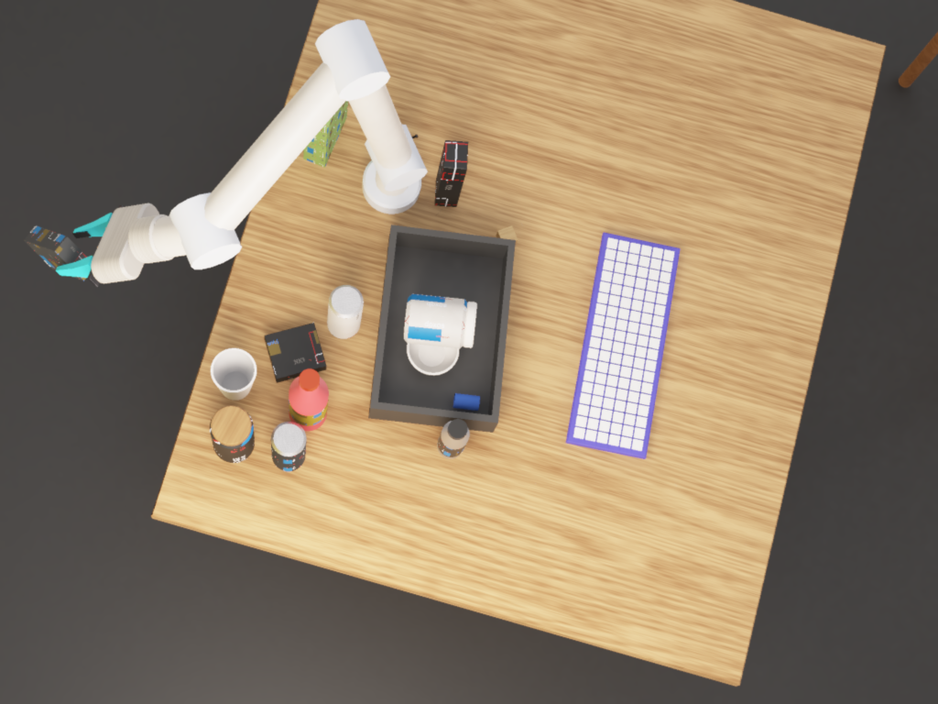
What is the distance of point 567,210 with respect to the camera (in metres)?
2.964

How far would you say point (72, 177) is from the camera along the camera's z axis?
3535 millimetres

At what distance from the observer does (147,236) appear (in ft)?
8.064

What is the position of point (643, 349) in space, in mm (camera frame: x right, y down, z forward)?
(282, -4, 2900)

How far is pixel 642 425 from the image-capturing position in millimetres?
2868

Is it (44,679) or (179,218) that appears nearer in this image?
(179,218)

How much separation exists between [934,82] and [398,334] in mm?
1505

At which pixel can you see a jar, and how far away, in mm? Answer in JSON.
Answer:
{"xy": [440, 321], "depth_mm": 2779}

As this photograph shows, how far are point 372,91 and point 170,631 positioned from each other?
1363 millimetres

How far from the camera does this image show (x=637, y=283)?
2926 millimetres

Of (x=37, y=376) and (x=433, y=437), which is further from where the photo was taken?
(x=37, y=376)

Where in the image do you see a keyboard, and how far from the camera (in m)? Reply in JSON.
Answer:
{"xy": [623, 346], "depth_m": 2.898}

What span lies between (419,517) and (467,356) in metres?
0.272

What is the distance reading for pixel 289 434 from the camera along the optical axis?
8.828 feet

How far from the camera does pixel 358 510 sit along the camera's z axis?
280.8cm

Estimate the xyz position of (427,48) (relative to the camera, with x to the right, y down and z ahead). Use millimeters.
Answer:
(-70, -509, 3011)

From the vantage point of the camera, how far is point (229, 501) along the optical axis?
2792mm

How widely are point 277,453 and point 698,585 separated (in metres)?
0.699

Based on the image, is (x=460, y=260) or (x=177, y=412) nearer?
(x=460, y=260)
